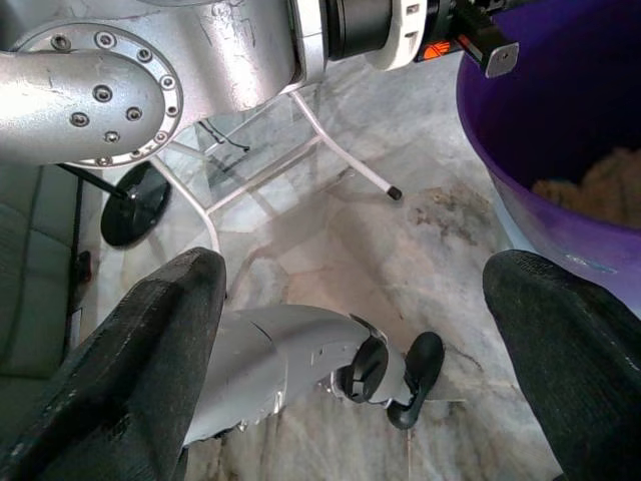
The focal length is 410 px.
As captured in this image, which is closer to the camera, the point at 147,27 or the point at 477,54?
the point at 147,27

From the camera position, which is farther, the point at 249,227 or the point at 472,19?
the point at 249,227

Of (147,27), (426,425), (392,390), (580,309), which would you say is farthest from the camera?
(426,425)

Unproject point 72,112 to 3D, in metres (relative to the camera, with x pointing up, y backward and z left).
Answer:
(0.044, -0.145, 0.087)

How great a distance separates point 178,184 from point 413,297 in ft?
2.076

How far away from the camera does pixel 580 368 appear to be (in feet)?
0.222

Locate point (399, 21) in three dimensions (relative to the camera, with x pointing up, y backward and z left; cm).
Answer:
(9.3, -17.6, -3.5)

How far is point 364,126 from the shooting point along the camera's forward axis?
1114 mm

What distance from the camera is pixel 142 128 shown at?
6.22 inches

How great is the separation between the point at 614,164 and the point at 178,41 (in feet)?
1.627

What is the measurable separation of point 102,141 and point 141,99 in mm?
23

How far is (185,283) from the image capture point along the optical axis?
7.6 cm

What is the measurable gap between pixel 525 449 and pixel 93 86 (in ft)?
2.568

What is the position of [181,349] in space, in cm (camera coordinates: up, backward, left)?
(-1.9, -7.0, 2.3)

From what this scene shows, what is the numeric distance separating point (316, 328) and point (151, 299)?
322 millimetres

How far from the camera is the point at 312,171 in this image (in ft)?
3.756

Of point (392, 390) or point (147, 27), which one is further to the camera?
point (392, 390)

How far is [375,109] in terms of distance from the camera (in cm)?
111.5

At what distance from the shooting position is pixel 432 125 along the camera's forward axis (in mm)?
1007

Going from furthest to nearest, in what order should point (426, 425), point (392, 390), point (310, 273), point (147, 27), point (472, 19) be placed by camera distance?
point (310, 273) → point (426, 425) → point (392, 390) → point (472, 19) → point (147, 27)

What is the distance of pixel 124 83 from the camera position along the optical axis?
0.145 metres

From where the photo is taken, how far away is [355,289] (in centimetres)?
94.3

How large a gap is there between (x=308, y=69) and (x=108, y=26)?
0.079 metres
